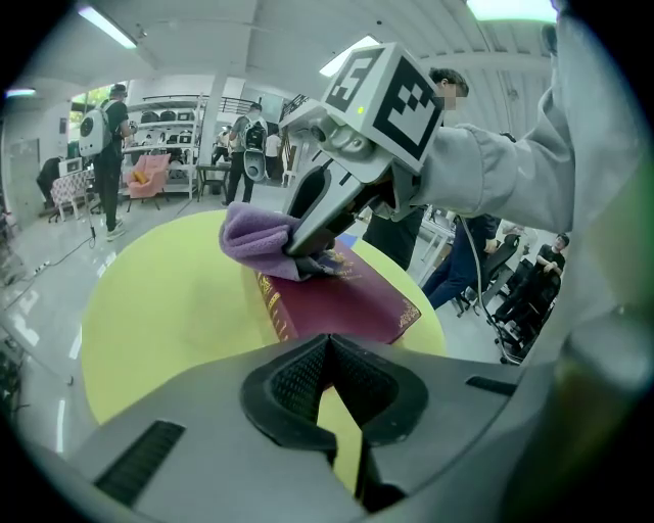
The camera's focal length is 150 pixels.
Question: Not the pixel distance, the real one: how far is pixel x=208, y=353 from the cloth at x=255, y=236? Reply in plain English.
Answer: Looks like 4.7 in.

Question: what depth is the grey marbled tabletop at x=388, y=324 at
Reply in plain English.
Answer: I'd need a view that shows the grey marbled tabletop, and this one doesn't.

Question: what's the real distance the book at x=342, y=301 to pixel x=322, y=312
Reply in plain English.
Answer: About 1.0 in, straight-line.

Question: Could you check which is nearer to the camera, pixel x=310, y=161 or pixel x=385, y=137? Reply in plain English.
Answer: Going with pixel x=385, y=137.

